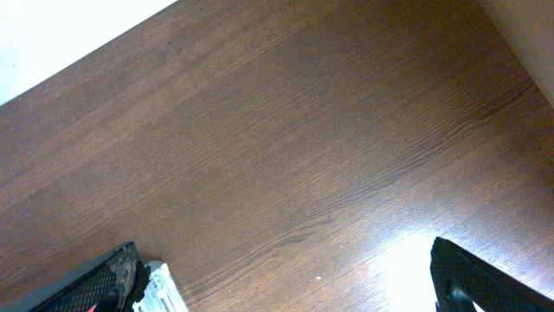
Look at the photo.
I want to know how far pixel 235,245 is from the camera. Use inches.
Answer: 16.4 in
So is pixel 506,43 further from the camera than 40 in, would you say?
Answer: no
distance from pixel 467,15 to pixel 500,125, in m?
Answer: 0.179 m
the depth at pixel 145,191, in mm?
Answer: 426 mm
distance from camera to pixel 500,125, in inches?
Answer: 16.5 in
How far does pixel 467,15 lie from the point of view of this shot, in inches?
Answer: 17.2 in
